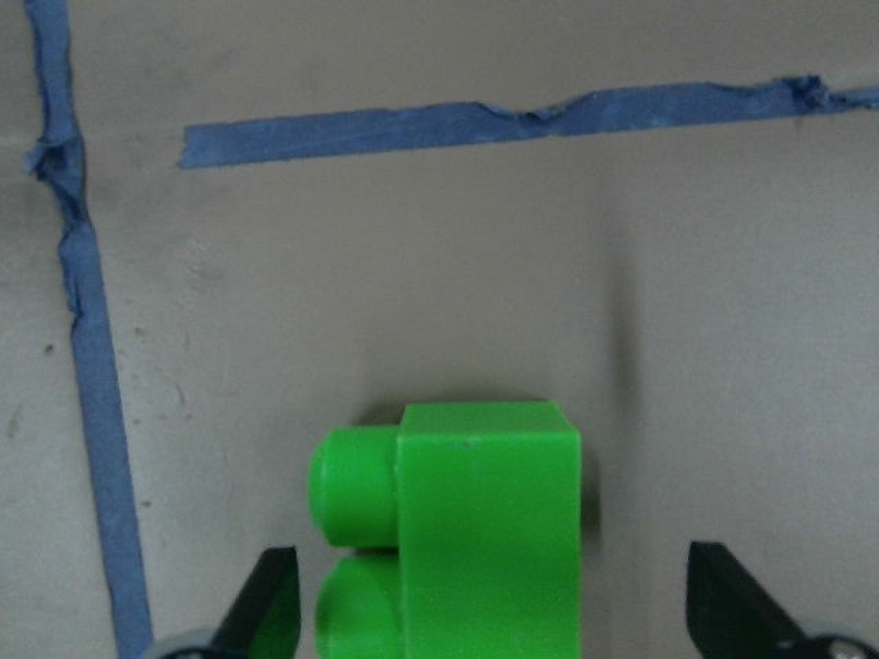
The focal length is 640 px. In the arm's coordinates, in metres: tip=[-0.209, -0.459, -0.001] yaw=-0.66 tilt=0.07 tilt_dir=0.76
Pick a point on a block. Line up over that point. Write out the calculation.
Block: at (481, 529)
Where the gripper would land: (489, 559)
Offset right in the picture ~ -0.003 m
Offset up in the picture ~ 0.018 m
Picture right, in the arm's axes = (cos(yaw), sin(yaw)) = (cos(-0.66), sin(-0.66)) = (0.790, -0.613)
Picture up, in the arm's axes = (-sin(yaw), cos(yaw)) = (0.613, 0.790)
Move = offset right * picture right + offset up * picture up = -0.003 * (0.790, -0.613) + 0.018 * (0.613, 0.790) = (0.009, 0.016) m
Target = tip + move = (-0.209, -0.459) + (0.009, 0.016) = (-0.200, -0.443) m
Length of the move = sqrt(0.009**2 + 0.016**2) = 0.018 m
Lined up before the move (within 0.02 m)? 0.018 < 0.02, so yes
